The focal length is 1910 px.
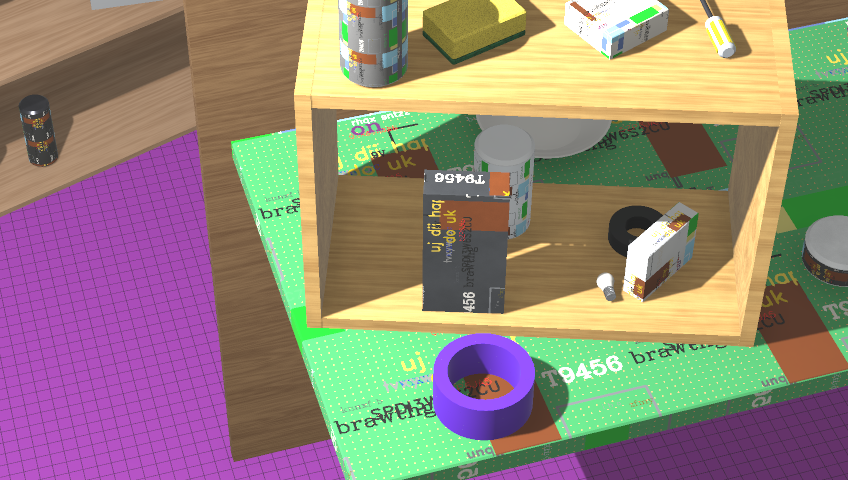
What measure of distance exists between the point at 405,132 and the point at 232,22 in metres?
0.28

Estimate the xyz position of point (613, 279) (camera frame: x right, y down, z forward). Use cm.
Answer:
(20.7, 4.3, 208.8)

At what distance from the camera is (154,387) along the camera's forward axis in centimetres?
310.9

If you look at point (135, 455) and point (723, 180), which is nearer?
point (723, 180)

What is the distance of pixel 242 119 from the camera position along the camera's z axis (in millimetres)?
2510

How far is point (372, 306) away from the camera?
2.08 m

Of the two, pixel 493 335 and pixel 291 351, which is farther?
pixel 291 351

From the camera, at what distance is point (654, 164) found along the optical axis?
7.417 feet

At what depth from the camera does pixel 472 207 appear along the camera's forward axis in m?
1.96

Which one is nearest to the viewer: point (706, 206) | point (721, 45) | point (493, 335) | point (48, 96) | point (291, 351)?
point (721, 45)

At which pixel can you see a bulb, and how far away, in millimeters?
[607,285], 2079 millimeters

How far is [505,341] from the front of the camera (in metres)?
2.00

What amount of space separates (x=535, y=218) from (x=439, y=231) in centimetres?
22.1

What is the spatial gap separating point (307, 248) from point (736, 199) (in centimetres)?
49.3

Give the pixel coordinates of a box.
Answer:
[465, 241]

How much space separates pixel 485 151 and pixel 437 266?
144 mm

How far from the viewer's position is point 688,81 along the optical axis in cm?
185.5

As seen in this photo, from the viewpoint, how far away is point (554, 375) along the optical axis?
203.1 cm

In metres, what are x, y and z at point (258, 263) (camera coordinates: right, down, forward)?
(-0.234, 0.033, 2.708)
